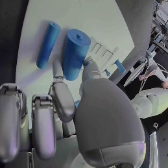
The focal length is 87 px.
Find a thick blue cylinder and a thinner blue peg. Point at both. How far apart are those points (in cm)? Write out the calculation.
Thick blue cylinder: at (75, 53), depth ≈ 10.2 cm
Thinner blue peg: at (47, 44), depth ≈ 9.1 cm
Difference in the image plane ≈ 3.2 cm
Depth difference = 10.2 − 9.1 = 1.1 cm
Distance = √(difference in the image plane² + depth difference²) = √(3.2² + 1.1²) = 3.4 cm
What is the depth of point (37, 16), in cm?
7.6
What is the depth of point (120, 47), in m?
0.23
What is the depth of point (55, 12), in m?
0.08
